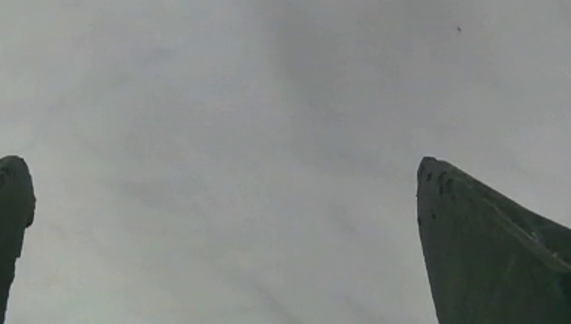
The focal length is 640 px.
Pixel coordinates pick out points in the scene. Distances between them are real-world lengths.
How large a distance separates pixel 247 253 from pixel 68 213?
3.30 inches

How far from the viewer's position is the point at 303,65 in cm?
24.8

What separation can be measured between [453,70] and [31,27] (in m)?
0.181

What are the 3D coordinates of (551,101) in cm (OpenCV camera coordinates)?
(9.4, -2.2, 23.2)

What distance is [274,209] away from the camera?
0.260m

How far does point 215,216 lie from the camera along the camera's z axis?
0.266 m

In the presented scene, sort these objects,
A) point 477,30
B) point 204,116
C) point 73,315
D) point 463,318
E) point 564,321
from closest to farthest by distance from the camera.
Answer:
point 564,321
point 463,318
point 477,30
point 204,116
point 73,315

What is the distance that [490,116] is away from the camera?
9.33 inches

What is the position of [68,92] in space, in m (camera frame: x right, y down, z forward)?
(-0.096, -0.031, 0.272)

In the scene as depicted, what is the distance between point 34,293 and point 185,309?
0.244 feet

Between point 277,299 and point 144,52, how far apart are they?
116mm

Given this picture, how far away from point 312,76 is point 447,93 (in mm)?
51

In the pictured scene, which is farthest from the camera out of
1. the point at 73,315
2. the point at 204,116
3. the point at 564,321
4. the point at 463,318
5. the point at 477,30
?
the point at 73,315

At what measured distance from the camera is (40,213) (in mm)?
285

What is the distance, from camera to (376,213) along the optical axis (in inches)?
9.91

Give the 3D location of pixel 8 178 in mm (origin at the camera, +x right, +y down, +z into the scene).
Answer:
(-60, 4, 133)

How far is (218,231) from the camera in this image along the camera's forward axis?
26.7cm

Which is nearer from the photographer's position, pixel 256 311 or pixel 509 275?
pixel 509 275

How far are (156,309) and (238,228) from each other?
2.12 inches

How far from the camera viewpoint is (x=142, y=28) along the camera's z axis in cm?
26.1

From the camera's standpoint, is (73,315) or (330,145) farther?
(73,315)

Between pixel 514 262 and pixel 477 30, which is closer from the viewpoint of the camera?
pixel 514 262

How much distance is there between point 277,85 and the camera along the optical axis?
25.2 centimetres
